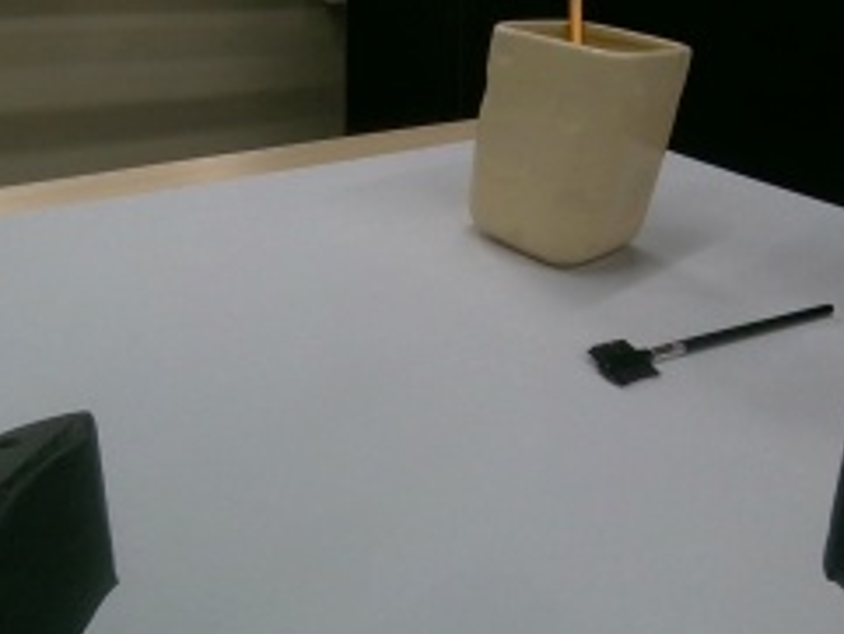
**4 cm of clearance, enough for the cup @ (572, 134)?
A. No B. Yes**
A.

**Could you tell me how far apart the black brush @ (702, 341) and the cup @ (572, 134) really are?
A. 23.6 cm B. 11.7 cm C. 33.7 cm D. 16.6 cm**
B.

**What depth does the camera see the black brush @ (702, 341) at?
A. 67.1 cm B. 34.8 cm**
B.

